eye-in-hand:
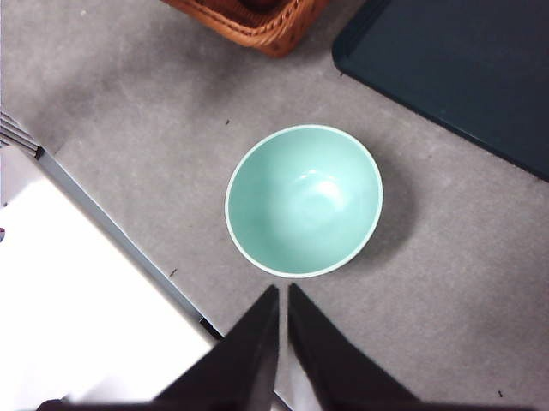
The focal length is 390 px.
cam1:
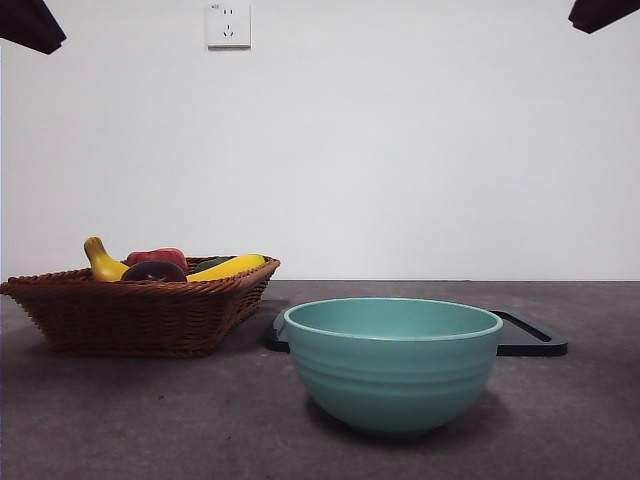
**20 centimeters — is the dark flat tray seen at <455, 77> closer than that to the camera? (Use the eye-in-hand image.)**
no

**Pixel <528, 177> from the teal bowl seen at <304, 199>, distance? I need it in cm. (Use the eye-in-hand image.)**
In the real scene, pixel <528, 177> and the teal bowl seen at <304, 199> are separated by 18 centimeters, point to point.

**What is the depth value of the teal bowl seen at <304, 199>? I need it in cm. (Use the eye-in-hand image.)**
From where the picture was taken, the teal bowl seen at <304, 199> is about 34 centimeters away.

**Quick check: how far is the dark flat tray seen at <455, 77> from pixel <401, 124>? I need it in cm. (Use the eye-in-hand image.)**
Taking depth into account, the dark flat tray seen at <455, 77> and pixel <401, 124> are 6 centimeters apart.

